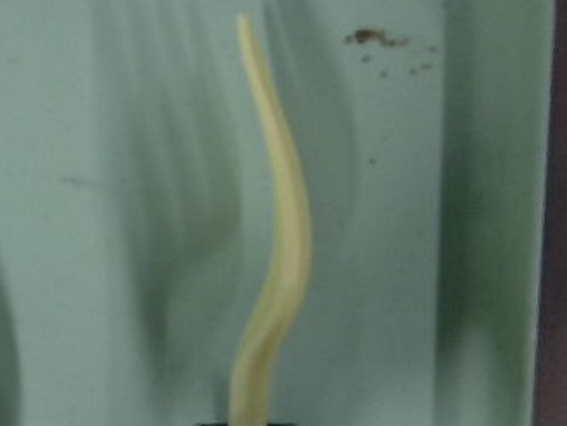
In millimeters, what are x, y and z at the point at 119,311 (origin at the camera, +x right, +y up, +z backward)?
(-32, -19, -155)

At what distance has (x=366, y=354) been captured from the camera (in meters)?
0.164

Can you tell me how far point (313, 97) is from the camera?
6.01 inches

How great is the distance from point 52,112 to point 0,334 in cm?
4.5

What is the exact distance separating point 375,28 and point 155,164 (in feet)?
0.159

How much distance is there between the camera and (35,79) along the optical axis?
0.472ft

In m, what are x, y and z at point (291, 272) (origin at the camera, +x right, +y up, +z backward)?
(0.001, -0.011, -0.153)

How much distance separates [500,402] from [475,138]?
53 mm

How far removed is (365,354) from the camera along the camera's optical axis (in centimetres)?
16.4

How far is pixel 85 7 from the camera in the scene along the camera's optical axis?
14.3cm

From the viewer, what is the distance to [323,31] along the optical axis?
151 mm

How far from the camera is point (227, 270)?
0.156m

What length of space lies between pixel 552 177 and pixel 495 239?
0.056 ft

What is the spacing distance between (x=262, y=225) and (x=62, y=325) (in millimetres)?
44

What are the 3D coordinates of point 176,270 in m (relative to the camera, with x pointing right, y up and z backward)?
(-0.021, -0.011, -0.155)

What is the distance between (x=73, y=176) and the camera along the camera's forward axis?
5.84 inches

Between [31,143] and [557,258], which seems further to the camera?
[557,258]

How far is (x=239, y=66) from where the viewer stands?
5.88 inches

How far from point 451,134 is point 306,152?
0.028 m
